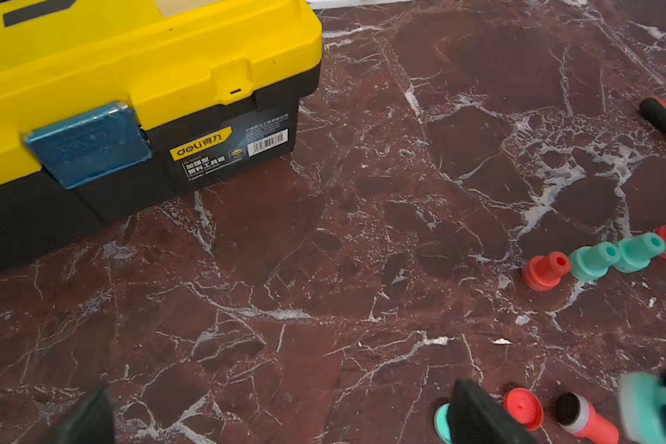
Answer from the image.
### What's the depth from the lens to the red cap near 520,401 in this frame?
30.9 cm

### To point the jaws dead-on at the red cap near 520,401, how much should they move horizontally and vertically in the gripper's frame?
right 18.6 cm, then down 20.1 cm

